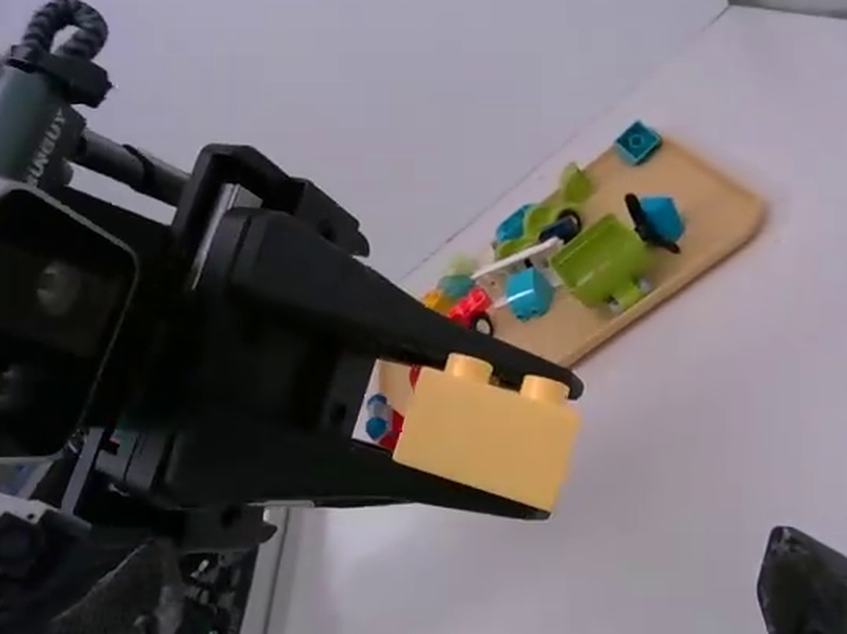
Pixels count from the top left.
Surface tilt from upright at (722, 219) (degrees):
88
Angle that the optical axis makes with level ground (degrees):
23
